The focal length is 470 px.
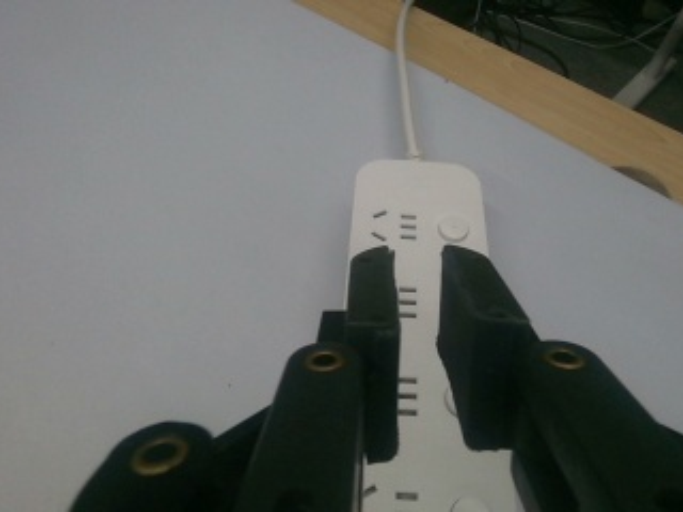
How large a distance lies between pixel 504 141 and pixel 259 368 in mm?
216

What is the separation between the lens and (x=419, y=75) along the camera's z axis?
34.7cm

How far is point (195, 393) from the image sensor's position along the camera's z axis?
0.702 ft

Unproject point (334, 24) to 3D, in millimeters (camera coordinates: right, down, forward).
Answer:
(-6, -194, 388)

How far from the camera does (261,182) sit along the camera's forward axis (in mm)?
287

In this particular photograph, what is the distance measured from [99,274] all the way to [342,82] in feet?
0.693

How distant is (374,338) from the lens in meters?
0.076

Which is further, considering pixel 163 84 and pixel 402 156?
pixel 163 84

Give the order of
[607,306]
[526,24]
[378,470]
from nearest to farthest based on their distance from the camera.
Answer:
[378,470] < [607,306] < [526,24]

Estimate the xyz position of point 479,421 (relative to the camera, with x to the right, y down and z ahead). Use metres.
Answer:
(0.024, 0.028, 0.079)

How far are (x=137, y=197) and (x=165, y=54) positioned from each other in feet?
0.478

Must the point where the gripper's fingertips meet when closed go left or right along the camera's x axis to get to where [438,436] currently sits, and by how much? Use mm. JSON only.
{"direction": "right", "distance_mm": 22}

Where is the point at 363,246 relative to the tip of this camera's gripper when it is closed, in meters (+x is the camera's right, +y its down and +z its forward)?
(-0.004, -0.011, 0.109)

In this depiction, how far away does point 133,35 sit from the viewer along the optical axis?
1.231 ft

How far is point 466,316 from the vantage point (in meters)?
0.079

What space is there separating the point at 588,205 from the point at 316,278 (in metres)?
0.172

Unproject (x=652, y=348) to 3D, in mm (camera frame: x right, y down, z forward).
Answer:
(157, 47, 226)

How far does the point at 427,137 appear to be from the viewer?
309mm

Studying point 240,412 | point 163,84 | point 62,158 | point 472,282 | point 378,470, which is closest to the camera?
point 472,282

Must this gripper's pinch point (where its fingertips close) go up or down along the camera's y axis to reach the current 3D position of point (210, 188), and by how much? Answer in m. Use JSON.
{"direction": "up", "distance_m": 0.047}

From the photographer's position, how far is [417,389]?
18.2cm

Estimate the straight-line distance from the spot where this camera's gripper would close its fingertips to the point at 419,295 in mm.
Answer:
97

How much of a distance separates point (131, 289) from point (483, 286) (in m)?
0.209

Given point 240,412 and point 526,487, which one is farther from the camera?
point 240,412

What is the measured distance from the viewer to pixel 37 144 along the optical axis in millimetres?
304

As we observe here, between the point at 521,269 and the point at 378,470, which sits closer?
the point at 378,470

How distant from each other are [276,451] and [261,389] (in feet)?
0.548
